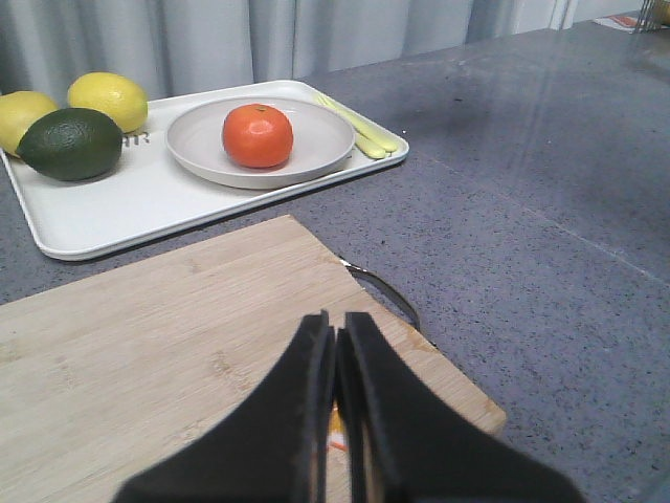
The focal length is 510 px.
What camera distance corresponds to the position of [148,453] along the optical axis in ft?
0.86

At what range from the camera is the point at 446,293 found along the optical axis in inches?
15.42

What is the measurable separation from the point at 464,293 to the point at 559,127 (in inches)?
15.28

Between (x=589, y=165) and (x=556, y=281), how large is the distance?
23.7 centimetres

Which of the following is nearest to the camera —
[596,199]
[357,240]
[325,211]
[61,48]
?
[357,240]

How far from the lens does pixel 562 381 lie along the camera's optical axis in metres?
0.33

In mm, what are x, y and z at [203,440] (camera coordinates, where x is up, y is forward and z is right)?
(-28, 68, -18)

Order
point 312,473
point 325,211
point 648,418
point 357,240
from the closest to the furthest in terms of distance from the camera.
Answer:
point 312,473, point 648,418, point 357,240, point 325,211

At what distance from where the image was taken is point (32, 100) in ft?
1.64

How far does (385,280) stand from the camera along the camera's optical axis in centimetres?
40.2

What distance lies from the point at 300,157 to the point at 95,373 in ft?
1.05

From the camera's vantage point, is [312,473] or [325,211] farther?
[325,211]

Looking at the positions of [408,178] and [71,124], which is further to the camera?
[408,178]

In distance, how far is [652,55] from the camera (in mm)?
993

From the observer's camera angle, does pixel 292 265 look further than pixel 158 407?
Yes

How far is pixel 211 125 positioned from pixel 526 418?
1.505ft

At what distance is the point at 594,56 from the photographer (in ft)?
3.17

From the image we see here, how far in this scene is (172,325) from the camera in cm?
33.4

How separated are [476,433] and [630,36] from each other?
50.74 inches

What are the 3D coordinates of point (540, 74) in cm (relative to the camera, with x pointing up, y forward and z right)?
(25.4, 85.8, 34.0)

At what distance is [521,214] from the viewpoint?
492 mm

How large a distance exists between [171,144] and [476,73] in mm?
539

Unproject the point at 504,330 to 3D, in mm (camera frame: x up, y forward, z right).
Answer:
(-72, 364, 119)
